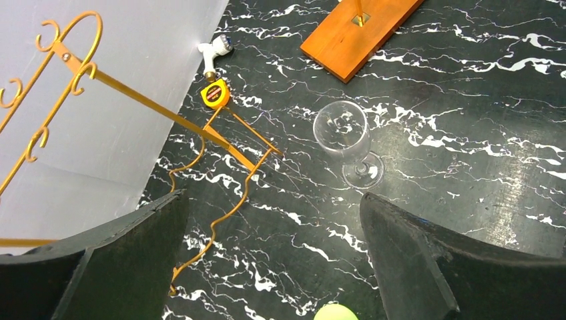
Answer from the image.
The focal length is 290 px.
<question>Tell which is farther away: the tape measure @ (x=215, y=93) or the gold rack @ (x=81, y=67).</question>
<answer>The tape measure.</answer>
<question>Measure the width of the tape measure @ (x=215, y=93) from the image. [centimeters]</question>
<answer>I'd put it at 5.9 centimeters.</answer>
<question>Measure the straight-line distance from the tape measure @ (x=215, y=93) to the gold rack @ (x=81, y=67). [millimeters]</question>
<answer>Roughly 356 millimeters.</answer>
